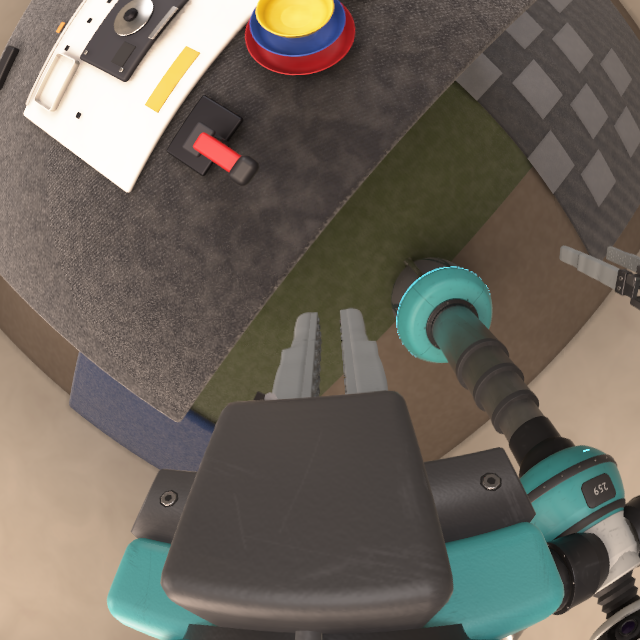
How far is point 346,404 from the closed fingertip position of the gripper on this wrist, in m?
0.122

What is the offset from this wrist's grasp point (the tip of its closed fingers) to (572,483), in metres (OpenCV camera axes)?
(0.370, 0.241, 0.142)

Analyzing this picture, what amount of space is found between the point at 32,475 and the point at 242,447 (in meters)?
2.239

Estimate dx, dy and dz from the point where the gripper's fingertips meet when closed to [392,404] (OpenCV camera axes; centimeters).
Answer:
(0.5, 1.0, -12.3)

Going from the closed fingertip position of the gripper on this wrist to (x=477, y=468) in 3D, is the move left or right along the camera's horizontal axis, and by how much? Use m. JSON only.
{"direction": "right", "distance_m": 0.027}

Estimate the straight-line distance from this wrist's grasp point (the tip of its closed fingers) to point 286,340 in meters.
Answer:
1.313

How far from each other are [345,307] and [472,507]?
4.426 ft

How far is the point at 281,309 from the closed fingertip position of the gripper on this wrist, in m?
1.246

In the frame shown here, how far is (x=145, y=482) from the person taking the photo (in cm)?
171.5

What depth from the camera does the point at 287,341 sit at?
1.470 m

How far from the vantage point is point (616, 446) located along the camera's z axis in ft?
2.868

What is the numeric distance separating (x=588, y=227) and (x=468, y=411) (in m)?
1.250

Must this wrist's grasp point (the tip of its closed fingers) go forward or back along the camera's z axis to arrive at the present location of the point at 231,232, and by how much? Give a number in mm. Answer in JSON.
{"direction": "forward", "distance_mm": 391}

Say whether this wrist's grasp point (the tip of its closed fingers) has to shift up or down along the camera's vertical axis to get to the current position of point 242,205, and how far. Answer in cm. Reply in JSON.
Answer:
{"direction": "up", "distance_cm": 21.4}

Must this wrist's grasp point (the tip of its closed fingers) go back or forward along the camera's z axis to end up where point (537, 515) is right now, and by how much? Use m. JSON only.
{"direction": "forward", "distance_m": 0.153}

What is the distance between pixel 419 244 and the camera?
4.125ft

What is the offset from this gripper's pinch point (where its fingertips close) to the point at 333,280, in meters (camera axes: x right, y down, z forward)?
(0.053, -0.173, 1.169)

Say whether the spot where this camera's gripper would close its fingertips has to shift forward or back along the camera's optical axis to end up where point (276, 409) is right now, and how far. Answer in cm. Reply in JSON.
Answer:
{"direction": "back", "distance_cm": 12.1}

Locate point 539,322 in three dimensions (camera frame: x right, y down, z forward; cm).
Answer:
(118.7, 1.4, 140.0)

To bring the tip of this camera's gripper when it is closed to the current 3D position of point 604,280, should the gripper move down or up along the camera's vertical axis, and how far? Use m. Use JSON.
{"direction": "up", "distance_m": 0.040}
